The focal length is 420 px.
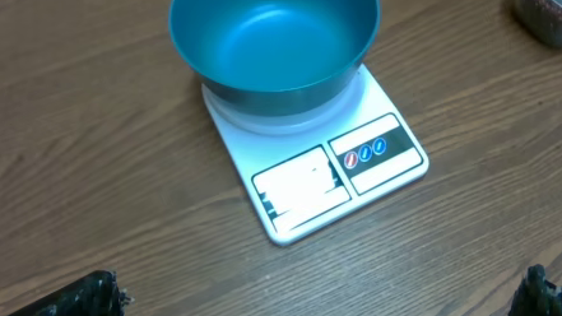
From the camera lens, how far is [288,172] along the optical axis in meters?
0.351

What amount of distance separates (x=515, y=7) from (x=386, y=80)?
0.184 metres

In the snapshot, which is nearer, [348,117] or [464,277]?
[464,277]

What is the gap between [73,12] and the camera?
49.5 cm

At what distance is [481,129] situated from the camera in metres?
0.378

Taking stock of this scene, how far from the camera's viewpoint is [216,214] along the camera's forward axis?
36.2cm

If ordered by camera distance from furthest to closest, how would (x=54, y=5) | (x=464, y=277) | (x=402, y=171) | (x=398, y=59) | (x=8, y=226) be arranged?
1. (x=54, y=5)
2. (x=398, y=59)
3. (x=8, y=226)
4. (x=402, y=171)
5. (x=464, y=277)

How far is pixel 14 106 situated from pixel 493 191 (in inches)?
18.33

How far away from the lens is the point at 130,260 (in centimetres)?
35.0

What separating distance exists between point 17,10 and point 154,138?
25.9cm

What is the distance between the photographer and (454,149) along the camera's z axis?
37.0 centimetres

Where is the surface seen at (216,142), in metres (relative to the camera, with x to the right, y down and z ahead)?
(-0.060, -0.015, 0.396)

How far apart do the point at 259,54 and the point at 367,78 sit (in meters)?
0.104

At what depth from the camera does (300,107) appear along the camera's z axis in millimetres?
327

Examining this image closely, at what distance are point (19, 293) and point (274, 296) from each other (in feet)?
0.657

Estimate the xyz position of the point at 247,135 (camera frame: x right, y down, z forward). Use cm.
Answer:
(-2.8, -2.0, 36.7)

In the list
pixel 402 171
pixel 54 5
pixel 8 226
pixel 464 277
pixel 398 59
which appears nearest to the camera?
pixel 464 277

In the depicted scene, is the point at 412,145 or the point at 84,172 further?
the point at 84,172

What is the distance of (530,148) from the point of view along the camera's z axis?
1.194ft

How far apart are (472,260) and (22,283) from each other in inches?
14.19

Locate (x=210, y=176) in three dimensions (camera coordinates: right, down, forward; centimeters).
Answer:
(-6.2, 1.6, 37.9)

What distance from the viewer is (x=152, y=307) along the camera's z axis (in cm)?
33.1
